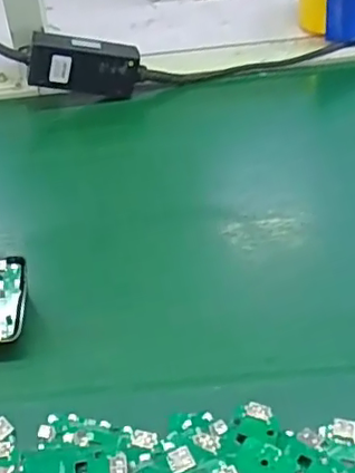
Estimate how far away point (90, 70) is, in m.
0.673
